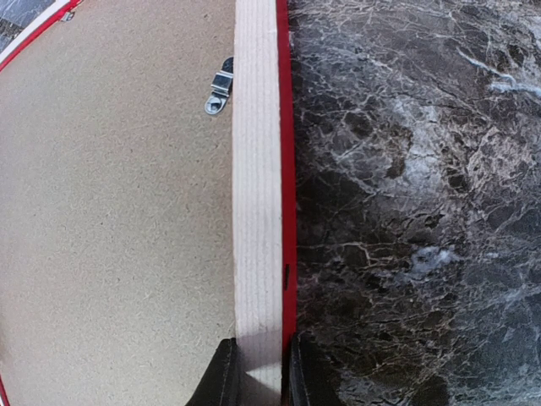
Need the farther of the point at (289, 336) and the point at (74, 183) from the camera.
Probably the point at (74, 183).
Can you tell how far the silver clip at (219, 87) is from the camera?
Estimated at 10.4 centimeters.
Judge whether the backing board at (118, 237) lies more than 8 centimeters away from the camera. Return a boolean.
True
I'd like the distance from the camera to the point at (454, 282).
8.3 centimeters.
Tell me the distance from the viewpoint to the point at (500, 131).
The point at (500, 131) sits about 7.8 centimeters away.
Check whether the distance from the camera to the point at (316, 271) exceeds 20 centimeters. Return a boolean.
False
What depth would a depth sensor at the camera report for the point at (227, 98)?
The depth is 10.3 centimeters.
